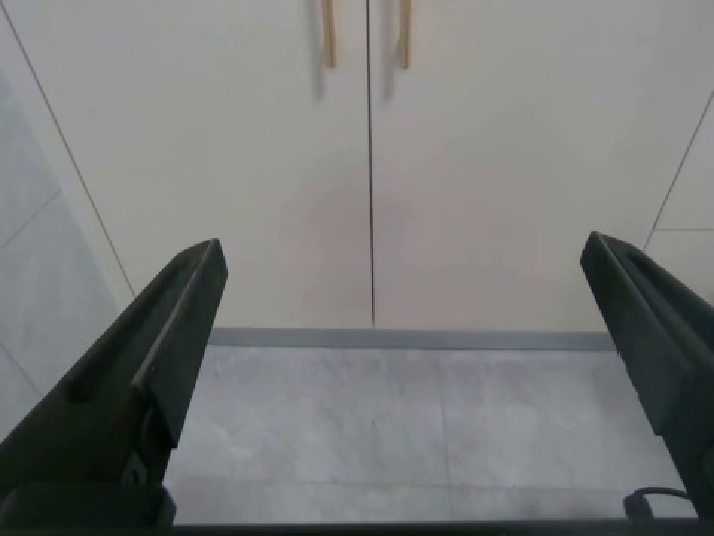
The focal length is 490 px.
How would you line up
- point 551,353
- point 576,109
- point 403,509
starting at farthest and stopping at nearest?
point 551,353, point 403,509, point 576,109

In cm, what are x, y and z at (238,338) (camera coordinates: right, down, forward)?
(-23.8, 14.4, 99.3)

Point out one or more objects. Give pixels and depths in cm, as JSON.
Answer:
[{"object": "double cabinet doors", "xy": [369, 151], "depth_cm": 65.3}]

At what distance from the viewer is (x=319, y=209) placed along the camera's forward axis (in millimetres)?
715

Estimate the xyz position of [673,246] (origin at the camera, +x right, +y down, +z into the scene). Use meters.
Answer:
(0.501, -0.034, 0.745)

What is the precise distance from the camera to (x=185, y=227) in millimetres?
741

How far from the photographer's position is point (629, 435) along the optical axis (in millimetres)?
838

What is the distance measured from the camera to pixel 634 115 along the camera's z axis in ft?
1.984

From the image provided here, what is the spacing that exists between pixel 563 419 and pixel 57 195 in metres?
0.901

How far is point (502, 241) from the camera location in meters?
0.745

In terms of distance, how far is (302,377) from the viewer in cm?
95.1

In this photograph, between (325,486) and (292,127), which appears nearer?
(292,127)

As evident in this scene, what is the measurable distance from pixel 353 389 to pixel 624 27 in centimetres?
71.0

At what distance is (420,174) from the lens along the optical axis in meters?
0.673

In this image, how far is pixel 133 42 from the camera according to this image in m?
0.570

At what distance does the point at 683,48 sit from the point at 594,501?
26.33 inches

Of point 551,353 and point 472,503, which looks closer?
point 472,503

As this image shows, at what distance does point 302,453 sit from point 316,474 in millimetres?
45
